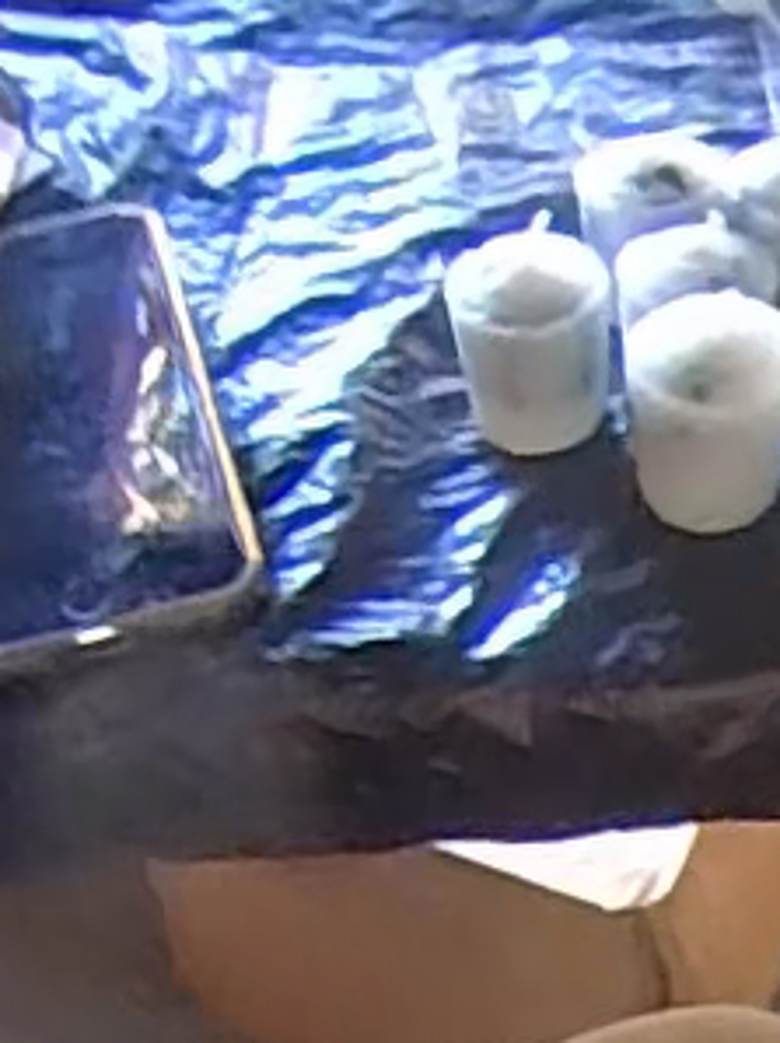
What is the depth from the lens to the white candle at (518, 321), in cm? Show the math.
Opposite edges: (539, 213), (539, 455)
True size parallel to the image plane ≈ 5.8 cm
Apparent size = 455 - 213 = 242 px
Focal length ≈ 1980 px
Depth = focal length · true size / apparent size = 1980 · 5.8 / 242 = 47.5 cm
